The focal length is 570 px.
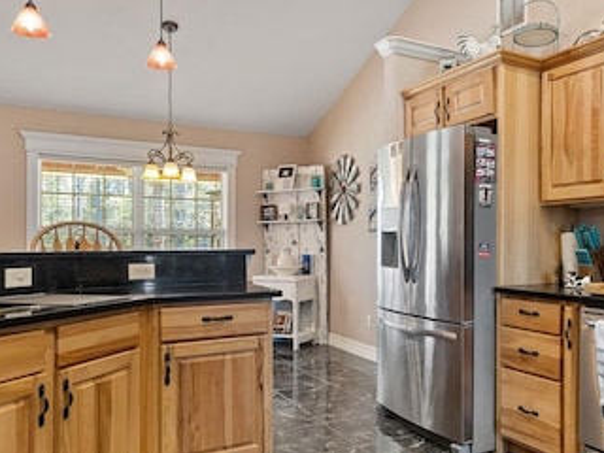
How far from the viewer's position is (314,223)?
6.35 m

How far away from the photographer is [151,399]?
251cm

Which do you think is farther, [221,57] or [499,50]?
[221,57]

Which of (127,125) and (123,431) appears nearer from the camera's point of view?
(123,431)

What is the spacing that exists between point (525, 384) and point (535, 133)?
4.60ft

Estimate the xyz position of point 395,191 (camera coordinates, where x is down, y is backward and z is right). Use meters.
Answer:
(-0.22, -3.49, 0.59)

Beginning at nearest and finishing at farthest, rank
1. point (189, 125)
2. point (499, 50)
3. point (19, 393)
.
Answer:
point (19, 393) → point (499, 50) → point (189, 125)

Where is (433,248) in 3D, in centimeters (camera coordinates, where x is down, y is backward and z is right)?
(12, -313, 75)

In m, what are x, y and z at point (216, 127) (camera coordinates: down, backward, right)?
(-1.11, -6.65, -0.92)

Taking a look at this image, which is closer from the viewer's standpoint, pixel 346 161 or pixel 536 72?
pixel 536 72

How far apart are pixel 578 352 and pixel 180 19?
158 inches

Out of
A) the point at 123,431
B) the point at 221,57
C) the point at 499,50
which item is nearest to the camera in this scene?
the point at 123,431

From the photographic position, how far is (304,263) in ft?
20.9

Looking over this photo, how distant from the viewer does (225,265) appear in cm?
328

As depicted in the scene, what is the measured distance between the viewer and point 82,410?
2.20 m

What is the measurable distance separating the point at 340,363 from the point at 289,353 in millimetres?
676

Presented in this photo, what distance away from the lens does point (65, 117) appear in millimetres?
6053

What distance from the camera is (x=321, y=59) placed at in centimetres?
561

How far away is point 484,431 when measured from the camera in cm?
291

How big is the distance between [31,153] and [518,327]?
4937mm

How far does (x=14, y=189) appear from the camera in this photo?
5.82 m

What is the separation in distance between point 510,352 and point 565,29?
6.83 feet

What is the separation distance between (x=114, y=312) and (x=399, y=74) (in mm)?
2594
